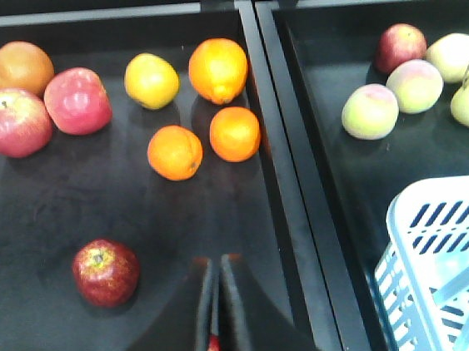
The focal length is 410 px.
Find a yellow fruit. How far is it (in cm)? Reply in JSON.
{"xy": [151, 78], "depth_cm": 60.9}
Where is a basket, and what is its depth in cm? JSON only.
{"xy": [434, 269], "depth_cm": 50.1}
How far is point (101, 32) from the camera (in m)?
0.723
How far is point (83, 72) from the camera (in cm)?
59.1
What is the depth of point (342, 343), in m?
0.394
